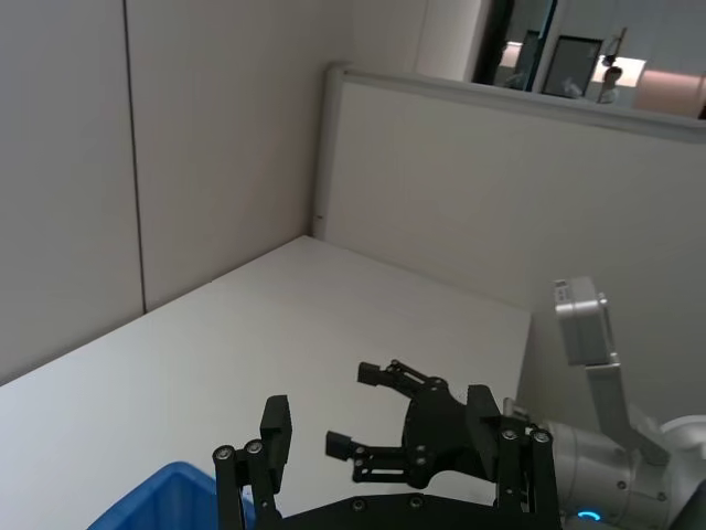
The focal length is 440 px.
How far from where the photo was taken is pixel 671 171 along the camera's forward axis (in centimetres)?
64.0

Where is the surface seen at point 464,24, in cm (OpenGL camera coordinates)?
(37.2, 79.2, -146.1)

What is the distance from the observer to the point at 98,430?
0.420 m

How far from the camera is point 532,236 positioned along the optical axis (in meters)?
0.753

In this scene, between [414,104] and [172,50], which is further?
[414,104]

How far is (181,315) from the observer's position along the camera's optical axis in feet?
2.013

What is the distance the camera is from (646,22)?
10.927 ft

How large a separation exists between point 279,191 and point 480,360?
0.463 metres

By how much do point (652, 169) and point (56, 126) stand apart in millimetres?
774

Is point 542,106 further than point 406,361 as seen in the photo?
Yes

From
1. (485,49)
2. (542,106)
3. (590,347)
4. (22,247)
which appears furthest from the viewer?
(485,49)

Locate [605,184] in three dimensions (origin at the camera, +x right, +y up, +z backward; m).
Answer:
(0.395, 0.117, -0.682)

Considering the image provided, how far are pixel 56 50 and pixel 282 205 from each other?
0.472 m

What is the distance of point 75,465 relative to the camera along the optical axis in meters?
0.383

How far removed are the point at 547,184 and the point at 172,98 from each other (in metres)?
0.579

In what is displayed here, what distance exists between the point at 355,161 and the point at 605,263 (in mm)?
476

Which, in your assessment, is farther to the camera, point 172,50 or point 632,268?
point 632,268

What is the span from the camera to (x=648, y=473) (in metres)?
0.291

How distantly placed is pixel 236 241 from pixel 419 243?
1.124ft

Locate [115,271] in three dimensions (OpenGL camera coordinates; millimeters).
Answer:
(-301, -15, -541)

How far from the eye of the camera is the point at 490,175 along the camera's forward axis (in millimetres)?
750

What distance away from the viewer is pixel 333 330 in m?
0.641

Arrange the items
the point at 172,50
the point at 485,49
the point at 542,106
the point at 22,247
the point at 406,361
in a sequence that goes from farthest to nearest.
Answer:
the point at 485,49
the point at 542,106
the point at 406,361
the point at 172,50
the point at 22,247
